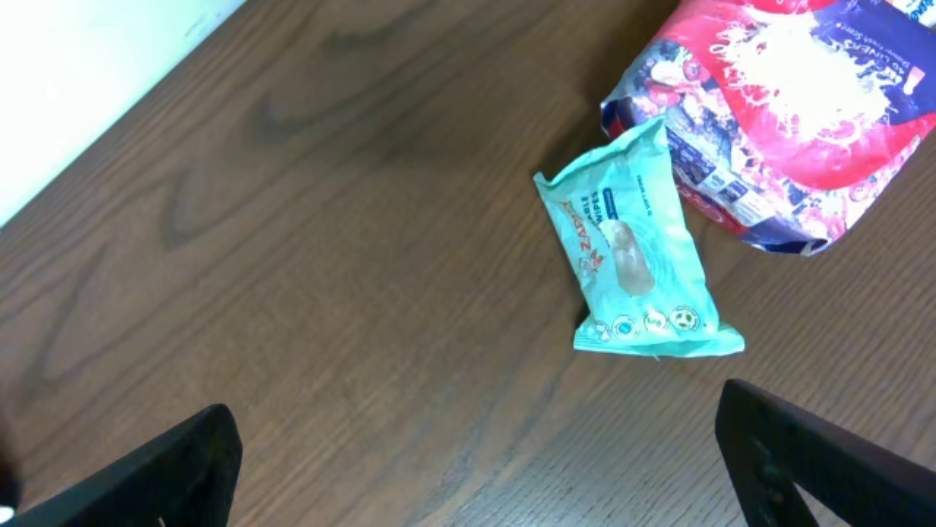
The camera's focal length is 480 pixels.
From the hand's current position, the teal packet near (612, 196) is to the right.
The forward distance from the fingertips along the gripper's pointing direction to the teal packet near (612, 196) is 17.1 cm.
